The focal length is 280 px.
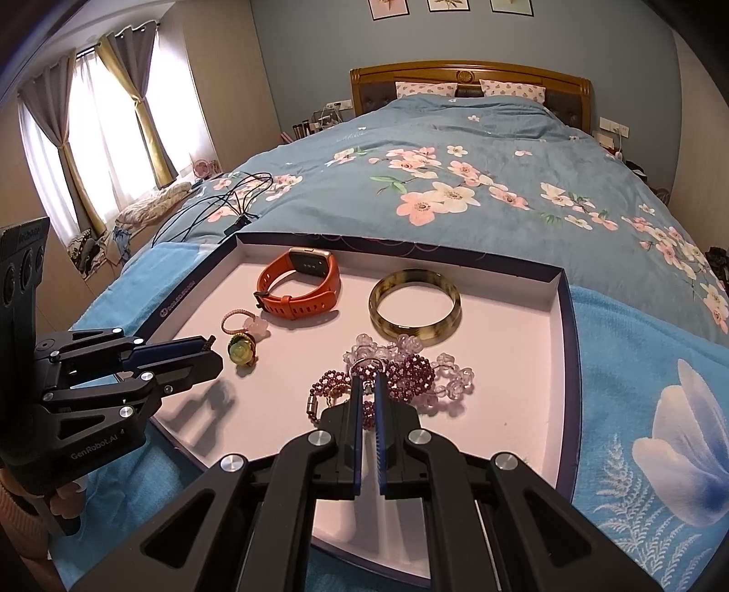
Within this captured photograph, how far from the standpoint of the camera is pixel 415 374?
0.440ft

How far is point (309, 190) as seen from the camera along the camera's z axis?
50.2cm

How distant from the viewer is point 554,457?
97 mm

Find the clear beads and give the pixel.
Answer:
(449,380)

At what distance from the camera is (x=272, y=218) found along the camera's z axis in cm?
47.3

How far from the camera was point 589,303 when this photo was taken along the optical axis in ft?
0.512

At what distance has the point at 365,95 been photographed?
1.686 metres

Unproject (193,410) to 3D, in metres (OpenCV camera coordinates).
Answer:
(-0.117, 0.065, 0.156)

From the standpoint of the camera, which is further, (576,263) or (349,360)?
(576,263)

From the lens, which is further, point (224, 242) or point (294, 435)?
point (224, 242)

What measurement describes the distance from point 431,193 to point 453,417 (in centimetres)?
39.4

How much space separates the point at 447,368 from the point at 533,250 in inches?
10.68

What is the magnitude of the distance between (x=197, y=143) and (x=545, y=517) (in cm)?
281.4

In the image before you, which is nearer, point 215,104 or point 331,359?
point 331,359

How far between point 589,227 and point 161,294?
2.192 feet

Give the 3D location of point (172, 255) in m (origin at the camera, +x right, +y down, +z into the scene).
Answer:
(-0.285, -0.088, 0.333)

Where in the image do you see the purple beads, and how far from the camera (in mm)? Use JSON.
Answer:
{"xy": [401, 371], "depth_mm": 139}

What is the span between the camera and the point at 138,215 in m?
1.426

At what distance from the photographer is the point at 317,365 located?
0.168 metres
